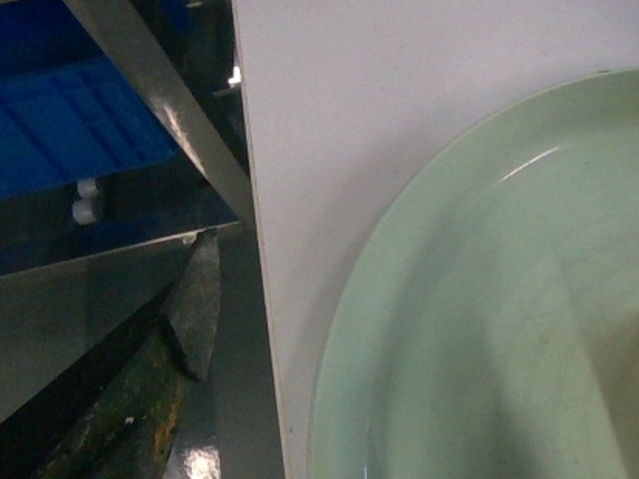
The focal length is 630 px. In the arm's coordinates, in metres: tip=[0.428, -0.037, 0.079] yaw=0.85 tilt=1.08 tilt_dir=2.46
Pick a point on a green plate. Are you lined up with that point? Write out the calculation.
Green plate: pixel (523, 285)
Where the gripper would land, going straight down: (470, 377)
Error right in the picture ≈ 0.015 m
Error up in the picture ≈ 0.022 m
Picture right, in the arm's axes = (cos(yaw), sin(yaw)) = (cos(0.85), sin(0.85)) = (0.660, 0.751)
Picture up, in the arm's axes = (-sin(yaw), cos(yaw)) = (-0.751, 0.660)
Move = error right × picture right + error up × picture up = 0.015 × (0.660, 0.751) + 0.022 × (-0.751, 0.660) = (-0.007, 0.026) m
New position = tip + move = (0.428, -0.037) + (-0.007, 0.026) = (0.421, -0.011) m
Distance to move = √((-0.007)² + 0.026²) = 0.027 m
Lined up (within 0.02 m)? 0.027 ≥ 0.02, so no
